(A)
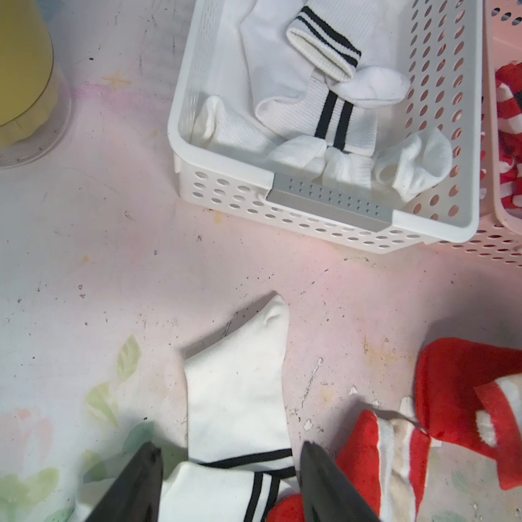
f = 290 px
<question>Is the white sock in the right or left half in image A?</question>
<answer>right</answer>
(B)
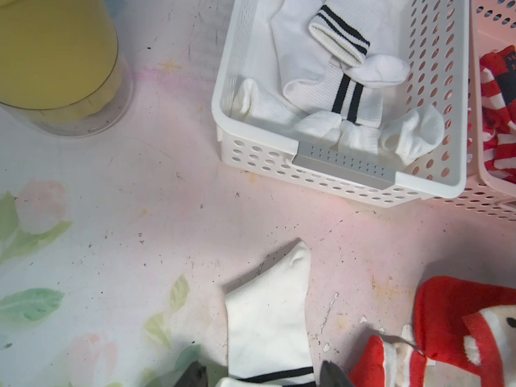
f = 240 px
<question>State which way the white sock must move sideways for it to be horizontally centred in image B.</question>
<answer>left</answer>
